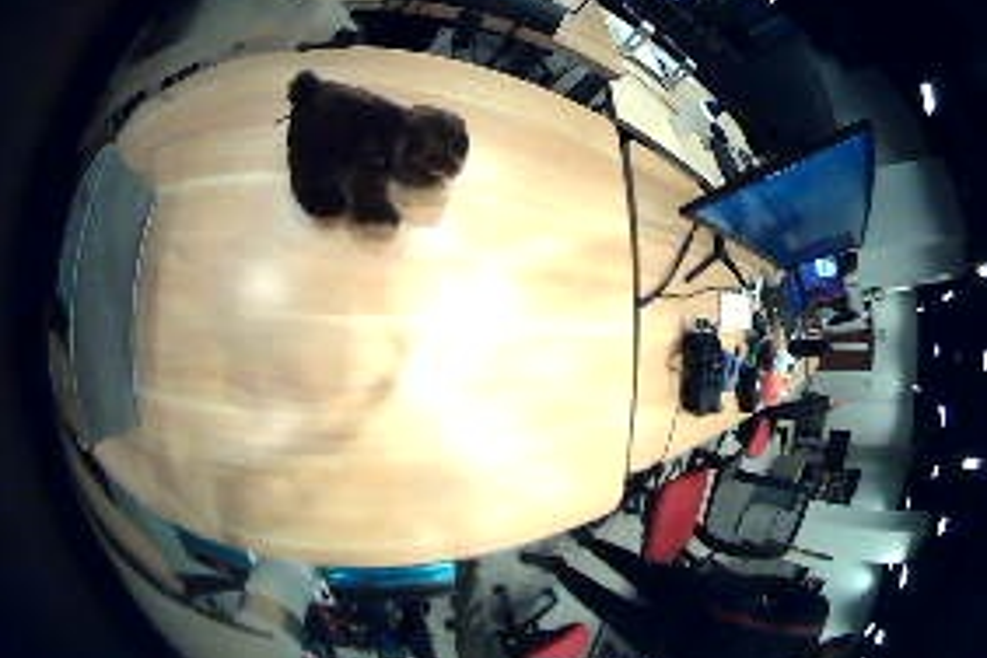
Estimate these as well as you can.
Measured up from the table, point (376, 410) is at 0.0 cm.
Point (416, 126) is 9.3 cm above the table.
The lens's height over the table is 30.5 cm.
